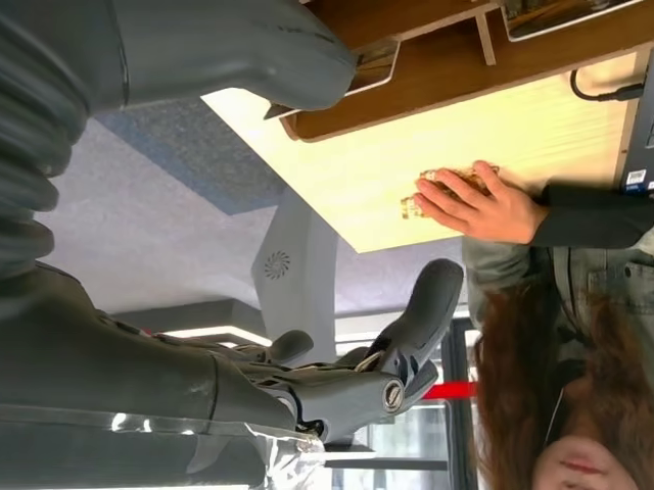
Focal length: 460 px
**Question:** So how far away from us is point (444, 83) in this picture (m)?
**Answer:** 0.200

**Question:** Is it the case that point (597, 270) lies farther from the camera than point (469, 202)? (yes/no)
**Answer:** Yes.

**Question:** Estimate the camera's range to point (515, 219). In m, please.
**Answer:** 0.526

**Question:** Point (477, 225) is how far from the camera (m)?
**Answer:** 0.542

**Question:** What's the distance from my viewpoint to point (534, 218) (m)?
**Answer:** 0.523

